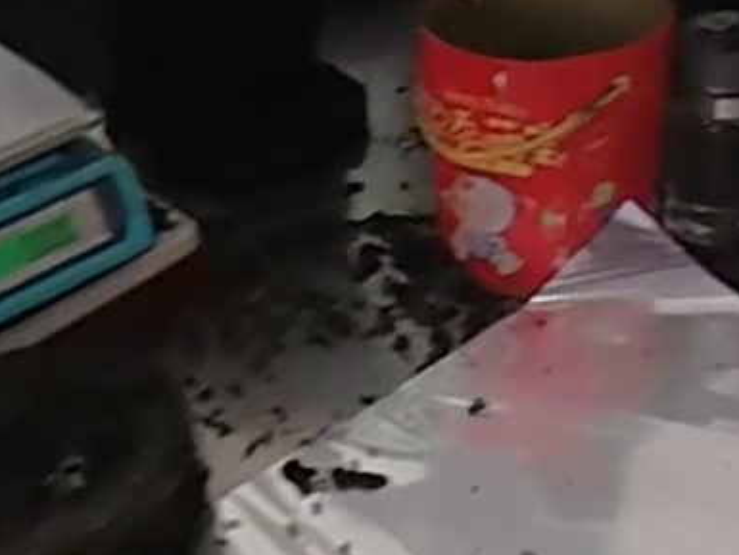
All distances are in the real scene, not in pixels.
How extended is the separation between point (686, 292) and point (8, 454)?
455 millimetres

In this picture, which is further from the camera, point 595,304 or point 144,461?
point 595,304

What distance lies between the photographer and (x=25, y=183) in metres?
0.73

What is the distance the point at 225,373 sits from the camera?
0.81 meters

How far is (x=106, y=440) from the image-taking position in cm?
60.3

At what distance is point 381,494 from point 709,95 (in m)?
0.37

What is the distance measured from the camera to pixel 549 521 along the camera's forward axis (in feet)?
2.16

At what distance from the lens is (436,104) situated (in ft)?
2.62

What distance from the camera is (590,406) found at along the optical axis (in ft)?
2.49

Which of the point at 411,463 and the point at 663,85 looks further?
the point at 663,85

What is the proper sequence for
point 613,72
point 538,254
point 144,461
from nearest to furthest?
point 144,461, point 613,72, point 538,254

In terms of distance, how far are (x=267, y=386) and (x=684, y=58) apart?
0.37 m

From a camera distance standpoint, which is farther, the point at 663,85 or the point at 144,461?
the point at 663,85

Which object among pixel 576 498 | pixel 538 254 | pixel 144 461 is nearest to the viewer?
pixel 144 461

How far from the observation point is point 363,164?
107.1 cm

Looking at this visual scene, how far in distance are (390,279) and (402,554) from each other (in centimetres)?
28.0

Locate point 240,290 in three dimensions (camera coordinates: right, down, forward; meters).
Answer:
(-0.096, 0.010, 0.886)

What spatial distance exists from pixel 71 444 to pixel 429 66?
367 millimetres

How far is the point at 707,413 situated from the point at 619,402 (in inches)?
2.31

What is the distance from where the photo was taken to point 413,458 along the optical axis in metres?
0.70

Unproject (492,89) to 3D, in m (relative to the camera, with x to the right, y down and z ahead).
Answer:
(0.081, -0.124, 0.762)

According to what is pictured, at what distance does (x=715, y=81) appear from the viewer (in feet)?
2.77

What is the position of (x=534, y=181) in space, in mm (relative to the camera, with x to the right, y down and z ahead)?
(114, -66, 795)
